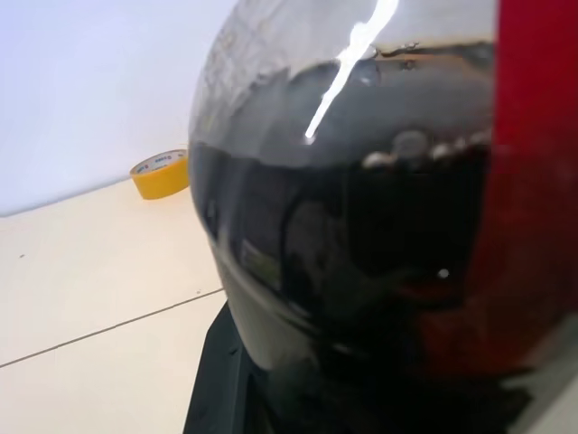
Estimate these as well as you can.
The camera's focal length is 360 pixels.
The surface at column 196, row 410 from the surface at column 564, row 403, distance?
[A] 18 centimeters
[B] 13 centimeters
-> [B] 13 centimeters
Estimate, in the real 3D scene, the distance from the surface at column 410, row 342 to the surface at column 326, row 363. No need to be exact.
-> 2 centimeters
Distance from the surface at column 179, row 156 to the surface at column 564, row 397?
[A] 80 centimeters
[B] 47 centimeters
-> [B] 47 centimeters
